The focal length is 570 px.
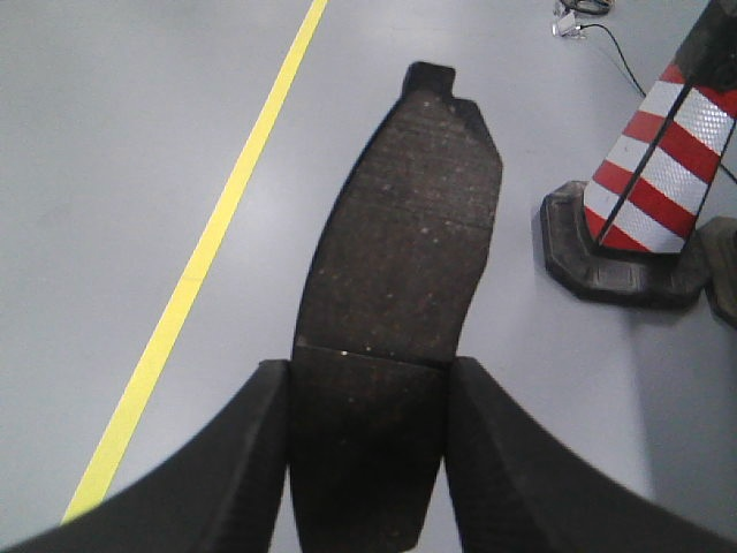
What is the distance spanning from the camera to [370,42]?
210.0 cm

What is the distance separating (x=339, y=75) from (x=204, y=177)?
25.34 inches

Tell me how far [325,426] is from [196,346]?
1.179m

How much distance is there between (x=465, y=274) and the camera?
0.127 metres

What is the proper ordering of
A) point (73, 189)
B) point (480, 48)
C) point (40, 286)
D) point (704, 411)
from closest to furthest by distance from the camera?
point (704, 411)
point (40, 286)
point (73, 189)
point (480, 48)

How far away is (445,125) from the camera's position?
126mm

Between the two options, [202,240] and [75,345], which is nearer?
[75,345]

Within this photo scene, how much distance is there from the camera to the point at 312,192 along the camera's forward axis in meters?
1.563

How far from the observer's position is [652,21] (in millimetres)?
2264

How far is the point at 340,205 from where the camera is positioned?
126 millimetres

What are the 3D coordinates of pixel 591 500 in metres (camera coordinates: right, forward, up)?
(0.030, 0.077, -0.032)

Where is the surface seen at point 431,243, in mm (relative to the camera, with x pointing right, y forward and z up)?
(14, 125, 3)

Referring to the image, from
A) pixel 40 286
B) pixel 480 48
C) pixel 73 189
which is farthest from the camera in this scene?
pixel 480 48

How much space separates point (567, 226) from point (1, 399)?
51.67 inches

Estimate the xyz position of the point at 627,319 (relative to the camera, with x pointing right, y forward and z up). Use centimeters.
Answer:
(59.6, 132.4, -14.0)

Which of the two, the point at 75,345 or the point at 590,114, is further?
the point at 590,114

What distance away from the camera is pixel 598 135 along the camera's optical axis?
1776 mm

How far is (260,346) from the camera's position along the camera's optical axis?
4.086 ft

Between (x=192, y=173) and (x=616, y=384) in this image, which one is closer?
(x=616, y=384)

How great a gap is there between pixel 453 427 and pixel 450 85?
0.248ft

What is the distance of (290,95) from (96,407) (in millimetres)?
1139

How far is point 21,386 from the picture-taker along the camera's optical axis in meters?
1.169

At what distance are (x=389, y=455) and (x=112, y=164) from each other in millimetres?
1692
